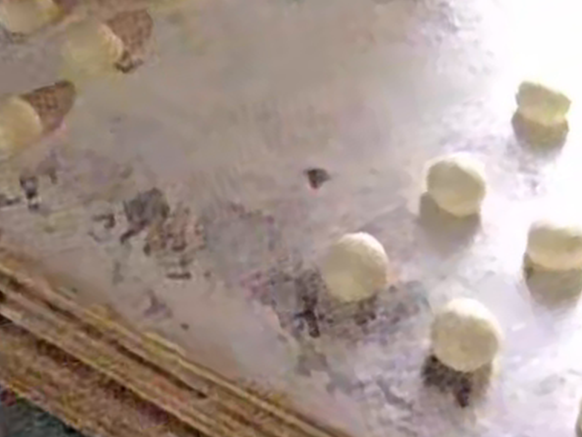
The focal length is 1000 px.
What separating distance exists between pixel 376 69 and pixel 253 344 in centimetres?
20.7

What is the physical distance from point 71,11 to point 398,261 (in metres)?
0.27

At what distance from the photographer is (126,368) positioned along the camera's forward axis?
577 millimetres

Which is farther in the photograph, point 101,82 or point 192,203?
point 101,82

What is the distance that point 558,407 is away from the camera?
0.46 meters

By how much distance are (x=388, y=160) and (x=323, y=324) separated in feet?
0.38

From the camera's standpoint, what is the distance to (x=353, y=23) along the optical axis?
63.6 centimetres

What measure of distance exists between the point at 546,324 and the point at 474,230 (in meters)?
0.07

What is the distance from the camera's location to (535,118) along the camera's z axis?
568 millimetres

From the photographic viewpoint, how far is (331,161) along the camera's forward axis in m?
0.57

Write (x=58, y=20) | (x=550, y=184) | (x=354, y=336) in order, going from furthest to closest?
(x=58, y=20)
(x=550, y=184)
(x=354, y=336)

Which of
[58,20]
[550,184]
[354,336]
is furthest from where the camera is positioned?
[58,20]

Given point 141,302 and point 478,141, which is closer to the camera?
point 141,302

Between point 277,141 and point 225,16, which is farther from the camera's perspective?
point 225,16

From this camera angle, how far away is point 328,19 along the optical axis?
63.9cm

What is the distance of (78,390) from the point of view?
625 mm

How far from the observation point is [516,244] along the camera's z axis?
52.3 cm

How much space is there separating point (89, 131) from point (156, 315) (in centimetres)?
12.8

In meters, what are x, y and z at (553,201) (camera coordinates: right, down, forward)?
(0.146, -0.009, 0.543)

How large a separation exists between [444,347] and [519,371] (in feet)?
0.13

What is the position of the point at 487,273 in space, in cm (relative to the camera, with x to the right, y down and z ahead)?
(10.3, 2.9, 51.5)

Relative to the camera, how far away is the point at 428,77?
1.998ft

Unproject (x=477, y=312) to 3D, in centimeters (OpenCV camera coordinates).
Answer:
(9.1, 4.6, 48.0)
